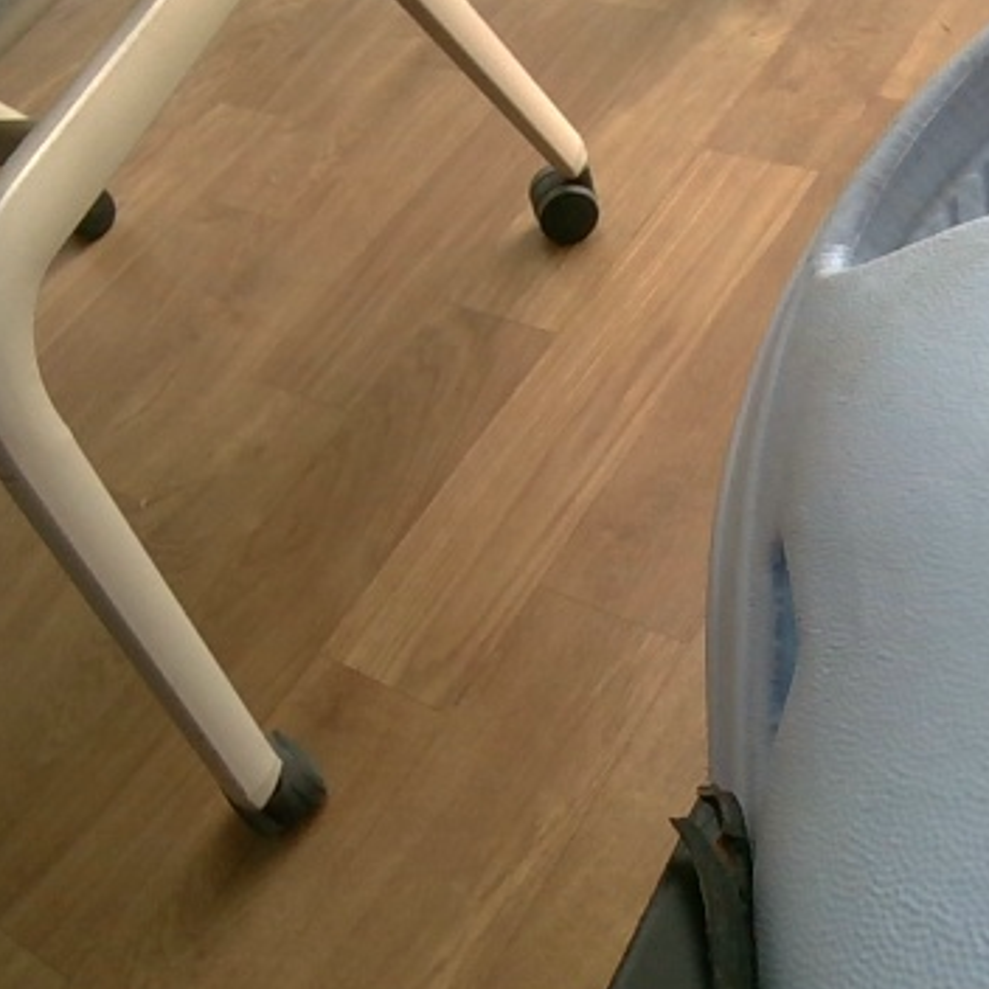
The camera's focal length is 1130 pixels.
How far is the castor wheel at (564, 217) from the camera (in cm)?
85.6
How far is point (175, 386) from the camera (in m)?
0.87
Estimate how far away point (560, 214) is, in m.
0.83
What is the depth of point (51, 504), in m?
0.46
